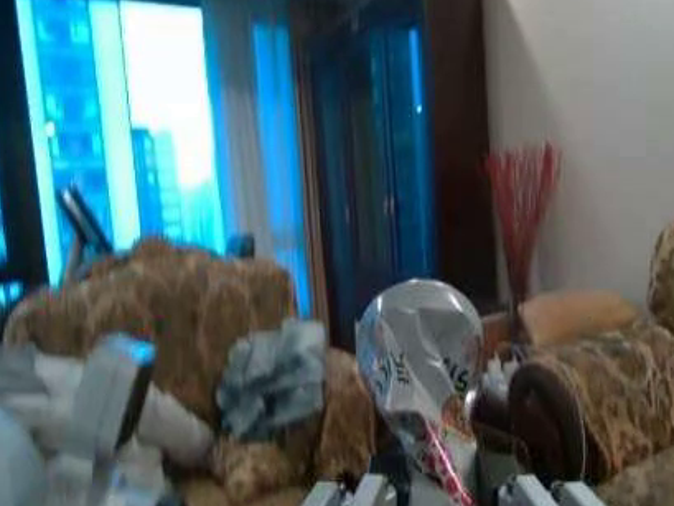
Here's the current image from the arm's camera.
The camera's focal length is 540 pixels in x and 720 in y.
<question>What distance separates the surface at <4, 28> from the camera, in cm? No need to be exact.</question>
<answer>372 cm</answer>
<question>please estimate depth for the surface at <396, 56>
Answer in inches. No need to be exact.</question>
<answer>124 in</answer>
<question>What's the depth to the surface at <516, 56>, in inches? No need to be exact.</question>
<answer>111 in</answer>
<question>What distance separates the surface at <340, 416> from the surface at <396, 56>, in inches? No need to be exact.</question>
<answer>77 in</answer>
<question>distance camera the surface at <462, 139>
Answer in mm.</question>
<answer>2951 mm</answer>
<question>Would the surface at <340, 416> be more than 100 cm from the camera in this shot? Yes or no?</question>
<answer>yes</answer>
